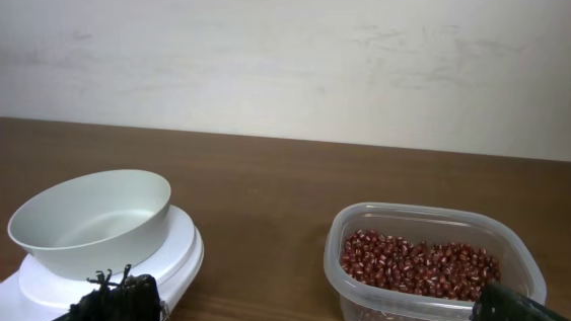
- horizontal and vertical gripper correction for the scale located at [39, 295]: left: 22.8cm / down: 12.6cm
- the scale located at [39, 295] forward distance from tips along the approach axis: 12.5cm
